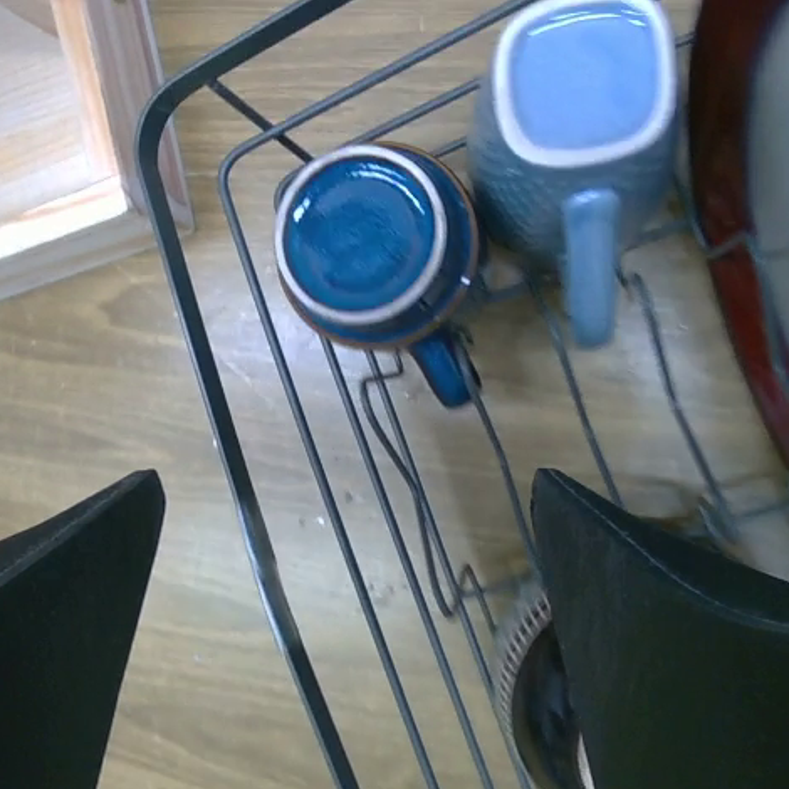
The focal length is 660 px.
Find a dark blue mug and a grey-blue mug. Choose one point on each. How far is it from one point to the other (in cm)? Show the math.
Dark blue mug: at (378, 237), depth ≈ 18.4 cm
Grey-blue mug: at (573, 131), depth ≈ 16.2 cm
Difference across the image ≈ 5.2 cm
Depth difference = 18.4 - 16.2 = 2.2 cm
Distance = √(difference across the image² + depth difference²) = √(5.2² + 2.2²) = 5.6 cm
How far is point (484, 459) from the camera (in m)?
0.285
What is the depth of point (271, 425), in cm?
31.4
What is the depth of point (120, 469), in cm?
34.1
